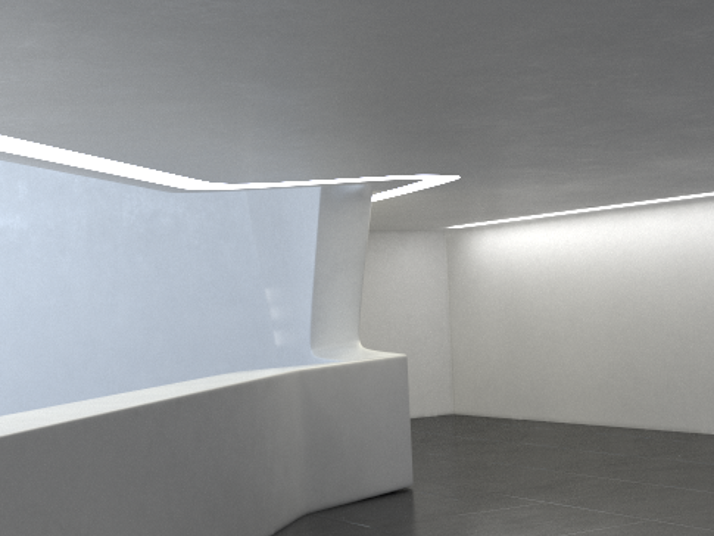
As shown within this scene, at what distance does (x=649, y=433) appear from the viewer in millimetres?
21685

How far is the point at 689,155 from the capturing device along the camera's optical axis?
14.5 metres

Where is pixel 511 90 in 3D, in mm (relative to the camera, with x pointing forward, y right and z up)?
(9543, 1126, 1288)

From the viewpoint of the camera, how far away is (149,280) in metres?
22.1

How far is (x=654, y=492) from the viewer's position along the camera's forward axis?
50.2 ft

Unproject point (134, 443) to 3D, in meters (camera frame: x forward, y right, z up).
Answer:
(10.32, -1.76, -1.39)

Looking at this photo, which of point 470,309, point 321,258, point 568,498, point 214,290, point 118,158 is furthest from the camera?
point 470,309

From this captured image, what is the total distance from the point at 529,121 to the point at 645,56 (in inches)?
109

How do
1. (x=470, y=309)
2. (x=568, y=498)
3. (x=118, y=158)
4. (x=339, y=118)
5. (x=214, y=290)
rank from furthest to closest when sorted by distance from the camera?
(x=470, y=309), (x=214, y=290), (x=568, y=498), (x=118, y=158), (x=339, y=118)

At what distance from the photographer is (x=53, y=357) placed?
2345 centimetres

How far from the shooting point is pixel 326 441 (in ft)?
50.4

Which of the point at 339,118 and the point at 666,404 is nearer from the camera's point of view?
the point at 339,118

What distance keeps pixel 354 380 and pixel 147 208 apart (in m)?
7.60

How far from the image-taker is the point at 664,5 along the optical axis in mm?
7078

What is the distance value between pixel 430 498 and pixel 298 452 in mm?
1928

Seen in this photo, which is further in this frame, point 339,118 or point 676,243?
point 676,243

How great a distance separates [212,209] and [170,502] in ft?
35.5

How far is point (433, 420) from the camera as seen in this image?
26.1 m

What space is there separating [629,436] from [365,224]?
6724 millimetres

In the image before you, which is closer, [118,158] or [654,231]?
[118,158]

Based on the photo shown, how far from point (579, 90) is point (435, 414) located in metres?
17.8

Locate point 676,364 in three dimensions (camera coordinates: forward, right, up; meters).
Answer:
(21.82, 5.37, -1.62)

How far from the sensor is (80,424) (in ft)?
30.8
